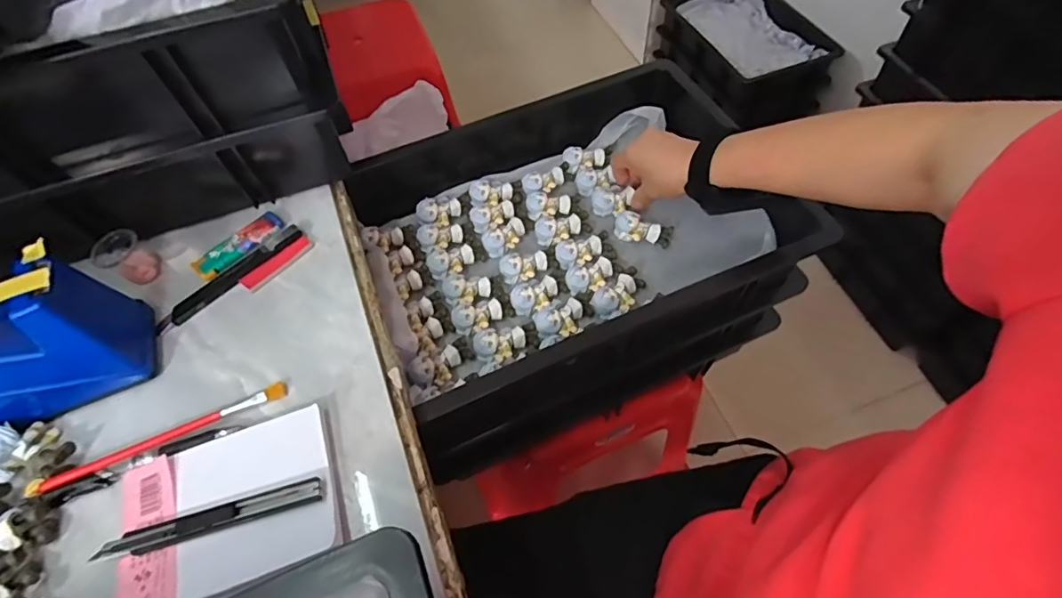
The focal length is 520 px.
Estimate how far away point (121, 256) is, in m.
0.42
